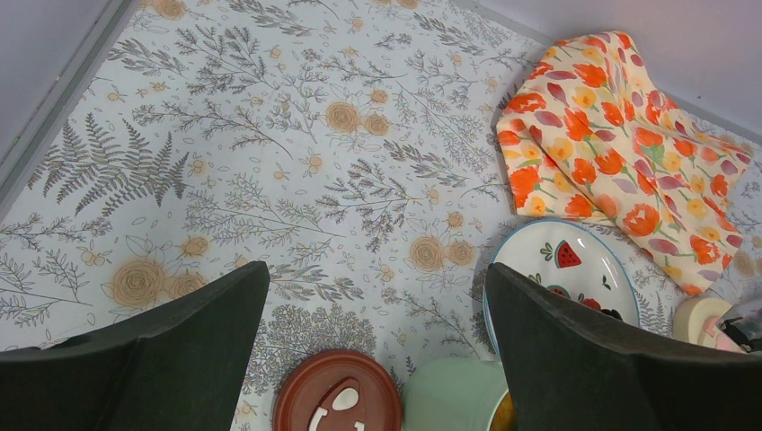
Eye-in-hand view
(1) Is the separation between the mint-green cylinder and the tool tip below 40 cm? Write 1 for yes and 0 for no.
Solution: 1
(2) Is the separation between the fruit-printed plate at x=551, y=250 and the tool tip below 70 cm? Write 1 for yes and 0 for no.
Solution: 1
